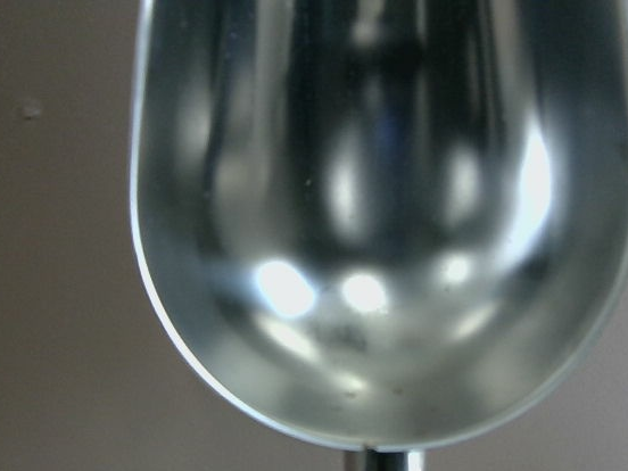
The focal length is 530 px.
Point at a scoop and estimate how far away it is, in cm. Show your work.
Pixel: (463, 158)
Edges: (141, 273), (624, 273)
Size in pixels = 624 − 141 = 483 px
Real size ≈ 15.6 cm
Distance = focal length × real size / size in pixels = 530 × 15.6 / 483 = 17.1 cm
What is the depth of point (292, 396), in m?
0.14
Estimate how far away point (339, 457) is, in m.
0.23
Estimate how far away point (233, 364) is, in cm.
14.6
